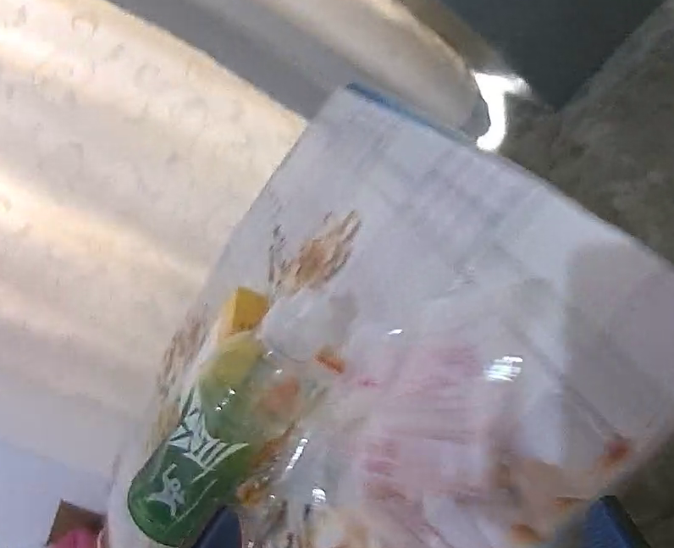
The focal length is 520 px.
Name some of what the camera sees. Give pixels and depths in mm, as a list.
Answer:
- bottle (207, 462): 311 mm

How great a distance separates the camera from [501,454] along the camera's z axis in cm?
18.2

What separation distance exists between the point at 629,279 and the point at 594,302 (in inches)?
0.64

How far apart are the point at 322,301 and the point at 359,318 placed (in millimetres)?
58

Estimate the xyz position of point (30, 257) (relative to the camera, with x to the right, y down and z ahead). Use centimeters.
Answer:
(-78.7, -8.0, 117.1)

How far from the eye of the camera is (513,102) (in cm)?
114.7

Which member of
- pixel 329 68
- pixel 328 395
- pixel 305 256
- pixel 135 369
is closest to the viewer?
pixel 328 395

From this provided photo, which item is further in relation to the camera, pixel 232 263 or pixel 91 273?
pixel 91 273

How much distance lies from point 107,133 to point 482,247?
106.6 cm

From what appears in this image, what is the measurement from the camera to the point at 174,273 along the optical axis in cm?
129.5

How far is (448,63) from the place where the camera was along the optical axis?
1.157 metres

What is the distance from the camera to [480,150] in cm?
30.4

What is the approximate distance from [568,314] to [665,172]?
0.689m

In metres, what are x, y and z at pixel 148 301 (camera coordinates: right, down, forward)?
(-0.497, 0.055, 1.312)

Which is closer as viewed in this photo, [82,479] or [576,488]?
[576,488]

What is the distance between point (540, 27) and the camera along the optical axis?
902mm

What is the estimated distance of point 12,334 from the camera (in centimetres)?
124.7

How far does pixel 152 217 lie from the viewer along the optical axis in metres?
1.193
